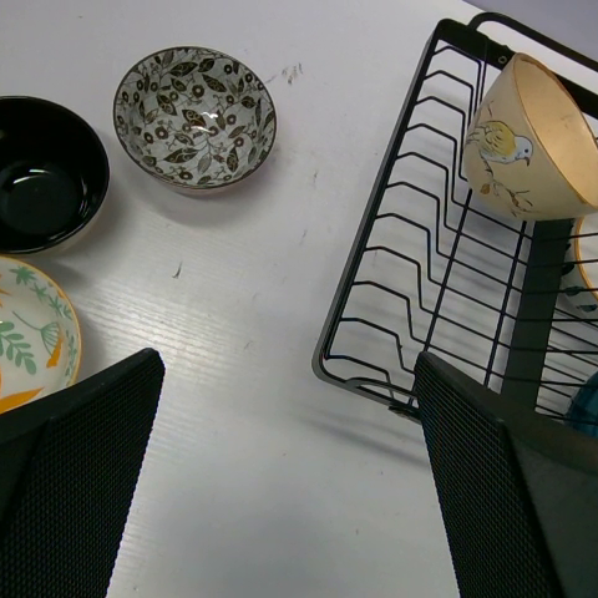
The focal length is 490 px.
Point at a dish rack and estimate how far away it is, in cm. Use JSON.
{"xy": [532, 305], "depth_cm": 41.5}
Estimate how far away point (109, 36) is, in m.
0.417
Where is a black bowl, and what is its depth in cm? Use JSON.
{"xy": [14, 173], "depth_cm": 35.3}
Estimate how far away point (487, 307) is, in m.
0.434
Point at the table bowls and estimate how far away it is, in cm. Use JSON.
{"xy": [196, 118], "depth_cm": 40.3}
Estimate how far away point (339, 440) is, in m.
0.379
